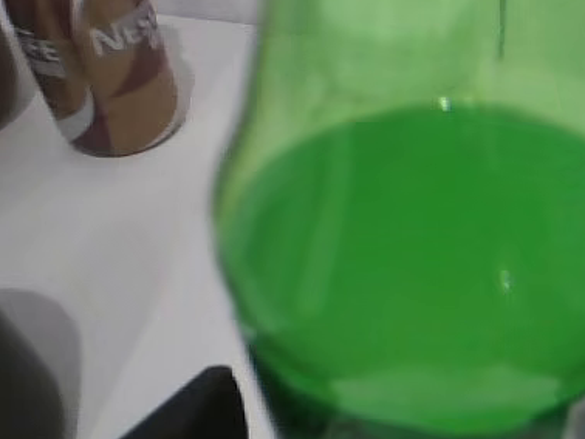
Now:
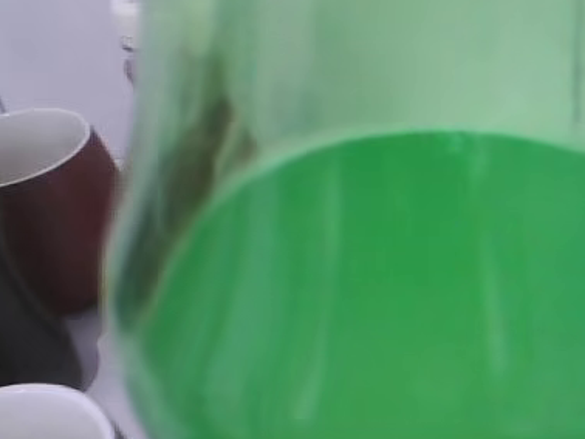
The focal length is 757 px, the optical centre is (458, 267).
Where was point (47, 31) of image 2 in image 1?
out of view
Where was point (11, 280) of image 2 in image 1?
out of view
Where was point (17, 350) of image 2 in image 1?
out of view
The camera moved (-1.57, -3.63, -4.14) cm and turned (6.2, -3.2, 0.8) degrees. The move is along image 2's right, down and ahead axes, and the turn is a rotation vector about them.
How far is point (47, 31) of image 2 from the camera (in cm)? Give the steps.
In image 1: out of view, so can't triangulate
Depth by eye ≈ 46.8 cm
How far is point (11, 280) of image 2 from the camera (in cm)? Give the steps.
In image 1: out of view, so can't triangulate
Depth by eye ≈ 31.9 cm
